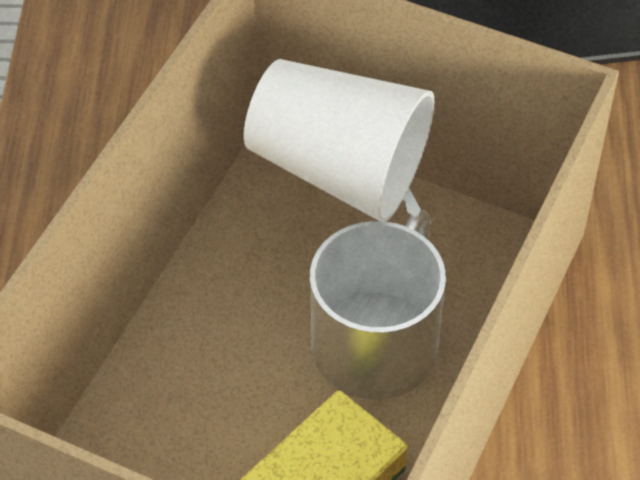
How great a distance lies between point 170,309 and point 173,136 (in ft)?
0.413

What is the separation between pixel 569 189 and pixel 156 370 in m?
0.300

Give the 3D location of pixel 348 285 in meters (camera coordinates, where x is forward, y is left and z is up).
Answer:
(1.072, -0.019, -0.031)

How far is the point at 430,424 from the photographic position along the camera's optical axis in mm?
1029

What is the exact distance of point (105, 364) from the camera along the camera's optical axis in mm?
1058

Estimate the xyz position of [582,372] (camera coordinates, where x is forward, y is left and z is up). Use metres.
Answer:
(1.055, -0.175, -0.088)

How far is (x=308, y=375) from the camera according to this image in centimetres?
105.1

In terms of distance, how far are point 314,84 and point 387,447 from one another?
0.232 meters

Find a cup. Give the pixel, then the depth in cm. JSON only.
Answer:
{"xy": [341, 132], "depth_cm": 98.0}

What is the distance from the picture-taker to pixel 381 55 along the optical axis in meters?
1.067

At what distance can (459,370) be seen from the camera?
105.3cm

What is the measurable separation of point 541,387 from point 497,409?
4.7cm

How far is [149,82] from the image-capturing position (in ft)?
3.977

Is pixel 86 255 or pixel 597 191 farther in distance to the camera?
pixel 597 191

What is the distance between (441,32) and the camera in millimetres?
1024

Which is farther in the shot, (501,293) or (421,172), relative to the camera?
(421,172)

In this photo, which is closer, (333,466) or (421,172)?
(333,466)

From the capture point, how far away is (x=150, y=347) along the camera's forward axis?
106.5cm
